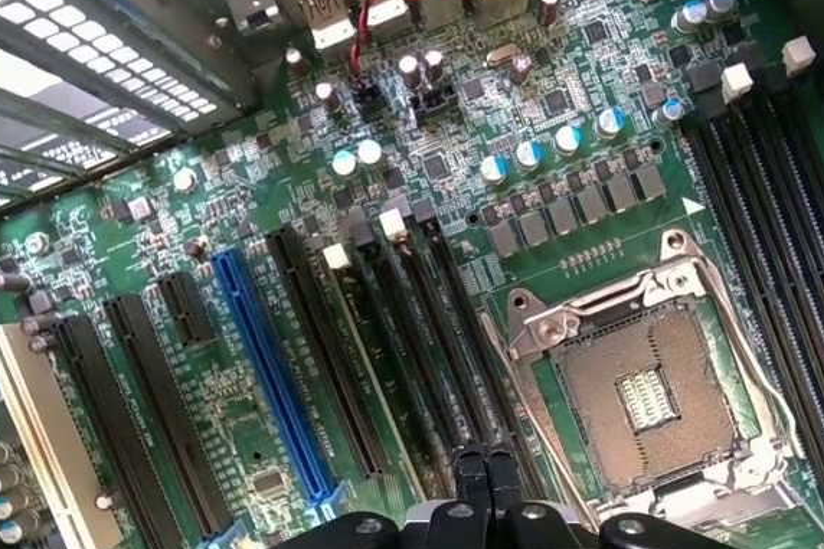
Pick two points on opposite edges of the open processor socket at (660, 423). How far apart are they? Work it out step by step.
True span ≈ 8.4 cm
Edge pixels: (608, 286), (698, 523)
Span in pixels = √((698 - 608)² + (523 - 286)²) = 254 px
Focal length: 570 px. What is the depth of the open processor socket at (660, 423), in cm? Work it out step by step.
Distance from the camera = focal length × true span / span in pixels = 570 × 8.4 / 254 = 18.9 cm
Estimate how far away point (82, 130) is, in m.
0.166
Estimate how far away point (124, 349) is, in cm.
19.1
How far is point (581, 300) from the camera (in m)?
0.191
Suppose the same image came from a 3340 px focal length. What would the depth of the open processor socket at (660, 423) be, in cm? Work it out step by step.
Distance from the camera = focal length × true span / span in pixels = 3340 × 8.4 / 254 = 110.5 cm
